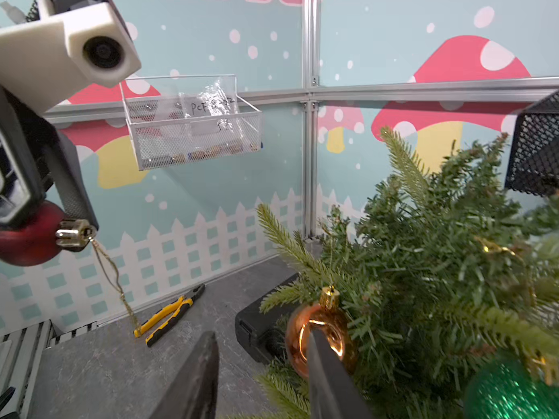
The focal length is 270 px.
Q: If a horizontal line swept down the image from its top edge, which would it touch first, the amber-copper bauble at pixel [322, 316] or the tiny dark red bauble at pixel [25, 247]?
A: the tiny dark red bauble
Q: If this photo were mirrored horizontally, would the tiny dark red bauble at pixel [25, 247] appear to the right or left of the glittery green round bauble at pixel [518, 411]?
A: right
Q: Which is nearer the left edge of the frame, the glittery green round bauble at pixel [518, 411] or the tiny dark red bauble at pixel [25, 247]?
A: the tiny dark red bauble
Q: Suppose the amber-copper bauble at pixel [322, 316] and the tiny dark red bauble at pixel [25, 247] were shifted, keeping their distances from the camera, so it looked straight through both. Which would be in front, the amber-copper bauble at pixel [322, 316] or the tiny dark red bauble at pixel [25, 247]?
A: the tiny dark red bauble
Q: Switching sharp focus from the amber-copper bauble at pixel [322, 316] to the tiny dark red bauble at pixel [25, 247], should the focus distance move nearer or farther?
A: nearer
